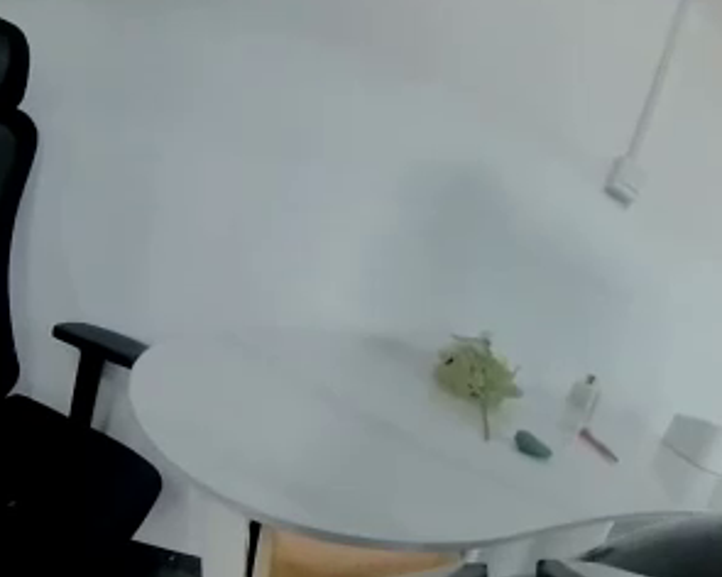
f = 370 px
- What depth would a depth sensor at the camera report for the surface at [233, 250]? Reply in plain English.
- Judging by eye, the surface at [233, 250] is 780 millimetres from the camera.
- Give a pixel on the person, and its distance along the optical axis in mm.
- I don't see a person.
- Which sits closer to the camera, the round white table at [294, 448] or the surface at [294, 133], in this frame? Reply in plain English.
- Measured from the camera, the closer of the round white table at [294, 448] and the surface at [294, 133] is the round white table at [294, 448].
